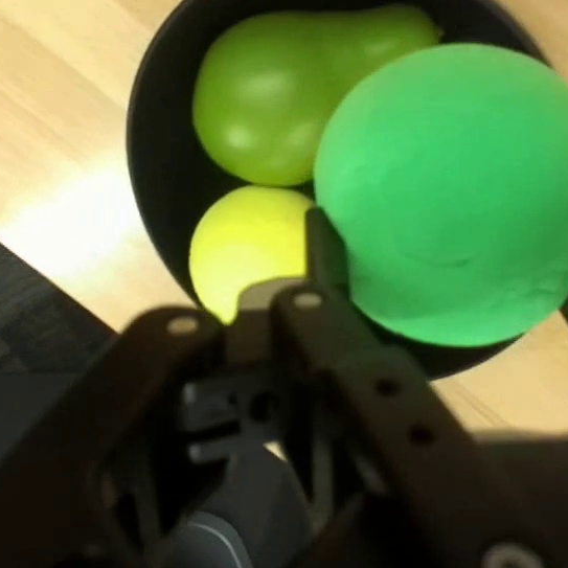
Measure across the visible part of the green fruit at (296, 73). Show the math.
True span ≈ 7.6 cm
Opposite edges: (214, 161), (356, 10)
Span in the image = √((356 − 214)² + (161 − 10)²) = 207 px
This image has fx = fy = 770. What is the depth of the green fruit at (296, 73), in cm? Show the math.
Depth = focal length × true span ÷ span in the image = 770 × 7.6 ÷ 207 = 28.3 cm
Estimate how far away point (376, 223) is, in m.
0.148
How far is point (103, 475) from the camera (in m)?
0.089
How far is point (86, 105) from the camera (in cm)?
36.6
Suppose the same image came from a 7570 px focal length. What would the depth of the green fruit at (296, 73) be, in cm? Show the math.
Depth = focal length × true span ÷ span in the image = 7570 × 7.6 ÷ 207 = 277.9 cm
